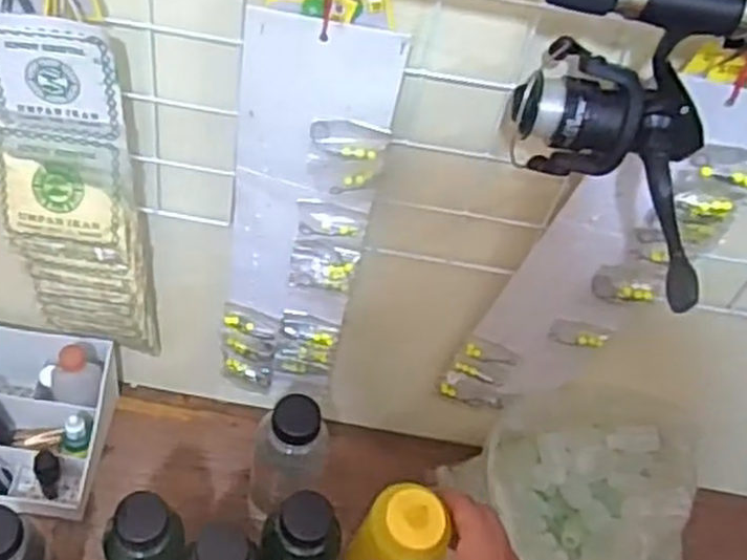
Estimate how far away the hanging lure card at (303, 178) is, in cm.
62.4
